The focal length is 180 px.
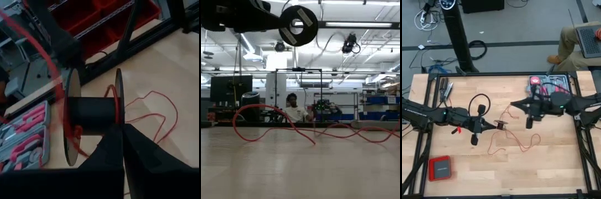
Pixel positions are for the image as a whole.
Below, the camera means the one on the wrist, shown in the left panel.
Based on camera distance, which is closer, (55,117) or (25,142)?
(25,142)

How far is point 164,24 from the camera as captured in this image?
60.9 centimetres

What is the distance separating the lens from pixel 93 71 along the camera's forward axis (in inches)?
24.08

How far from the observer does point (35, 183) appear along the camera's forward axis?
0.037 m

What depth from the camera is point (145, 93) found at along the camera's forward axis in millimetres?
434

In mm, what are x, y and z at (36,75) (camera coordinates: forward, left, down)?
(3415, 1167, -449)

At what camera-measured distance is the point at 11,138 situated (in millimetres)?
560

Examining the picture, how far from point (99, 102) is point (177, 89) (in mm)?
319

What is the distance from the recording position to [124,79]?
52.2 centimetres

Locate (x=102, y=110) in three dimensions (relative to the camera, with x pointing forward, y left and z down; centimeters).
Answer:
(12.3, -0.2, 0.7)

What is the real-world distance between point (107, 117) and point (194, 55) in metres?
0.422

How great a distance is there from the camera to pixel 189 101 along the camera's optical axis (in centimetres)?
35.2

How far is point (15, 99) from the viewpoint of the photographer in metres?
1.233

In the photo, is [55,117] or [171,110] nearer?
[171,110]

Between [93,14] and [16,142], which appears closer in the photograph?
[16,142]

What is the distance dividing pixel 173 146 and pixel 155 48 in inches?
14.20

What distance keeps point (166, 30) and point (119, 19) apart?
4.928 ft
